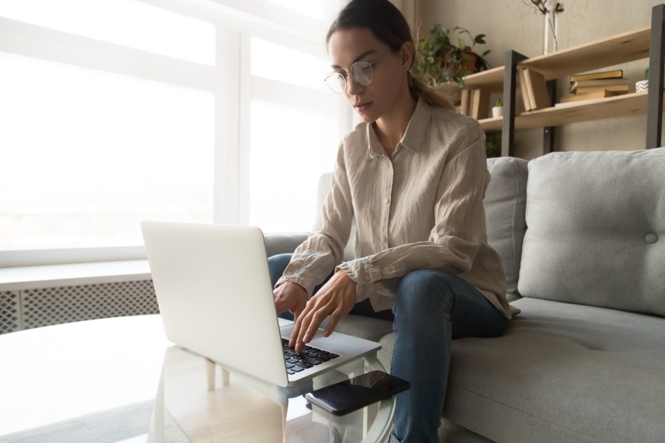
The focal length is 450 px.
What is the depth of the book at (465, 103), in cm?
267.6
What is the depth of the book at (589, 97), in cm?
205.7
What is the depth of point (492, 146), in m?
2.60
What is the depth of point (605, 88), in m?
2.03
